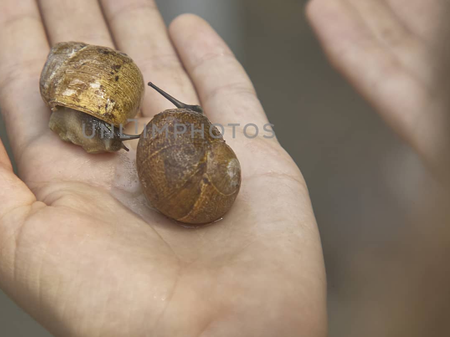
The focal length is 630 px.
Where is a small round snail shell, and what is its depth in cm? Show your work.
Pixel: (186, 166)
Edge pixels: (150, 82), (209, 222)
Size in the image = √((209 − 150)² + (222 − 82)²) = 152 px
Real size ≈ 3.8 cm
Depth = focal length × real size / size in the image = 630 × 3.8 / 152 = 15.8 cm
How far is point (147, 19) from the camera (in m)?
0.220
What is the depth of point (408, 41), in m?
0.226
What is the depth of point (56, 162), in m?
0.171
